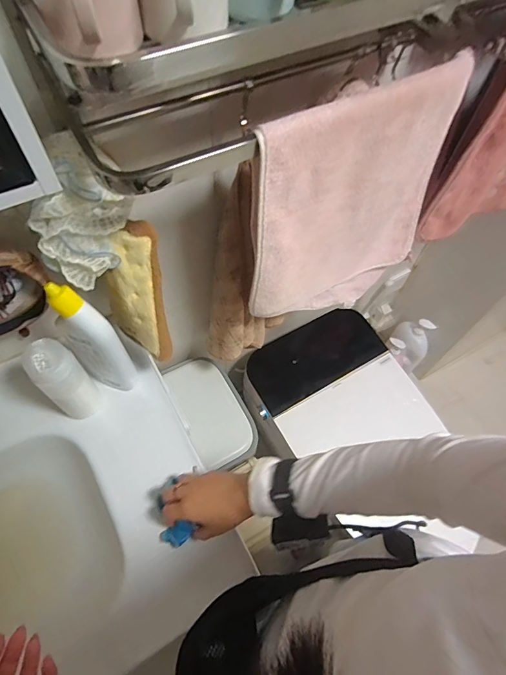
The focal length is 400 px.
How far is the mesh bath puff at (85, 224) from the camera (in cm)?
44.4
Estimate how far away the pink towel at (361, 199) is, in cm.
58.3
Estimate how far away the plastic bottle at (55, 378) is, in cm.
57.6
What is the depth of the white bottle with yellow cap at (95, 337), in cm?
55.9
